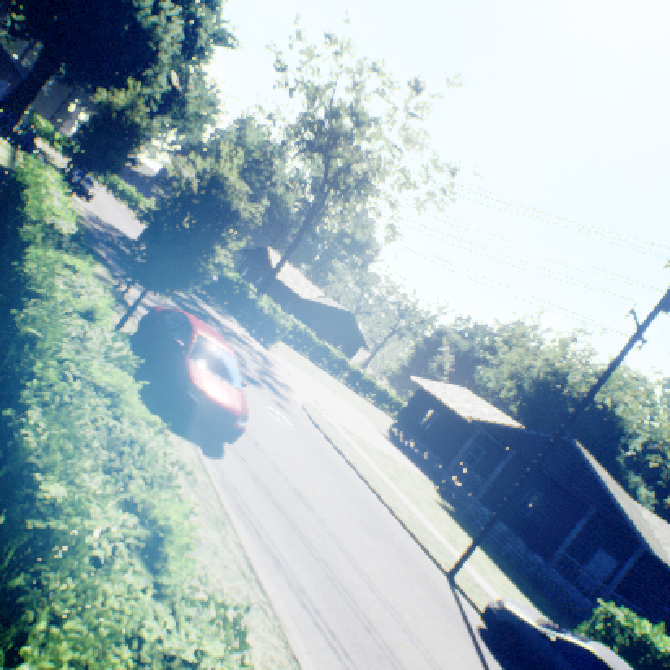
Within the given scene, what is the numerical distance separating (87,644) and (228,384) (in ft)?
31.1

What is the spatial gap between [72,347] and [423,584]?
1067 centimetres

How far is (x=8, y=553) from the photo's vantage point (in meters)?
3.43

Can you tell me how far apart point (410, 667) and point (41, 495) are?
7.41 metres

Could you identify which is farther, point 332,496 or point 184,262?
point 332,496

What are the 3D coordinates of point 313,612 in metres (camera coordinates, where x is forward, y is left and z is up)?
(7.82, 0.34, -4.14)

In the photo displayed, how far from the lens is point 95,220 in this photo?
3143 cm

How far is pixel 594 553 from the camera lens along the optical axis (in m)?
28.3

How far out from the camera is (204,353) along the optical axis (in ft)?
38.5

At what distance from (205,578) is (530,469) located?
1331 cm

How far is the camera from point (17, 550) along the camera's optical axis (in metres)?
3.04

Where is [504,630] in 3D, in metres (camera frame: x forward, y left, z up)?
(12.23, -3.93, -6.85)

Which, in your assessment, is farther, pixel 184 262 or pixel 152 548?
pixel 184 262

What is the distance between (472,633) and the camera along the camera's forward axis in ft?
39.6

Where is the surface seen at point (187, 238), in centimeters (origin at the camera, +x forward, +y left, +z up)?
(1263, 361, 237)

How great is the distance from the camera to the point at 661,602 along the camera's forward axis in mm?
26670

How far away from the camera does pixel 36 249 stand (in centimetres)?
812

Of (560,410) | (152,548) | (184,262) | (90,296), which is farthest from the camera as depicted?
(560,410)

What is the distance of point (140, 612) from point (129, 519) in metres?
0.86

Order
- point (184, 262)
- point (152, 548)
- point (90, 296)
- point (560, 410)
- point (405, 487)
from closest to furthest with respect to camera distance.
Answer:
point (152, 548) < point (90, 296) < point (184, 262) < point (405, 487) < point (560, 410)

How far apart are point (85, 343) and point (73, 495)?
3.07m

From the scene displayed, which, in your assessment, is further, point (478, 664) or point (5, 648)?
point (478, 664)

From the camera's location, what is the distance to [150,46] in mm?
45854
